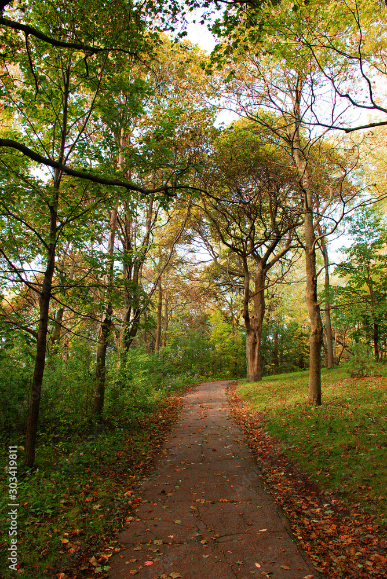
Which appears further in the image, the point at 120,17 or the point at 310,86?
the point at 310,86

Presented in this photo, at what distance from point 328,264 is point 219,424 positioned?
549cm

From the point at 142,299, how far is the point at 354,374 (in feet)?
33.7

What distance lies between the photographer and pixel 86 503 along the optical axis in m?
3.98

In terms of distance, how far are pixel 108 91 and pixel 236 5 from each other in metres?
2.42

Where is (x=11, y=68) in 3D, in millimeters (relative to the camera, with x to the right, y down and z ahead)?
(-5120, -6246, 8312)

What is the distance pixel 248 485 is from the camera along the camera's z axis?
4.80 m

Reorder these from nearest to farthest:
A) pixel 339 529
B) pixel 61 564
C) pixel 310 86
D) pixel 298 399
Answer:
pixel 61 564
pixel 339 529
pixel 310 86
pixel 298 399

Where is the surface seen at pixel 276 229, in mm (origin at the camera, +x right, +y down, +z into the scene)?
(4209, -3036, 14930)

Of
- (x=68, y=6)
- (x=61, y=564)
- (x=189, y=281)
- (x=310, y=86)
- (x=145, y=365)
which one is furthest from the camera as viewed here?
(x=189, y=281)

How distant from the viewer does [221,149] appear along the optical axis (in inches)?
477

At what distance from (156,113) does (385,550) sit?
10.4 meters

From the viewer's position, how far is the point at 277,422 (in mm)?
7754

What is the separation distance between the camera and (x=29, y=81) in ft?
16.1

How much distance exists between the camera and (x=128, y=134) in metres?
7.21

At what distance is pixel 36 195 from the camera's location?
192 inches

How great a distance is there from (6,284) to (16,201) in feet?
5.43

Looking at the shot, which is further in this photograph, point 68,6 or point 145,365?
point 145,365

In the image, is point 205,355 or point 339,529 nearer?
point 339,529

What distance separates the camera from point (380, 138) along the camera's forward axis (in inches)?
558

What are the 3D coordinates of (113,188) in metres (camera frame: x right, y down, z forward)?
(-1.31, -1.65, 4.82)

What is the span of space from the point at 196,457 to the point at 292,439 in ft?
6.95

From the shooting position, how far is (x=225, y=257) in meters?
21.5
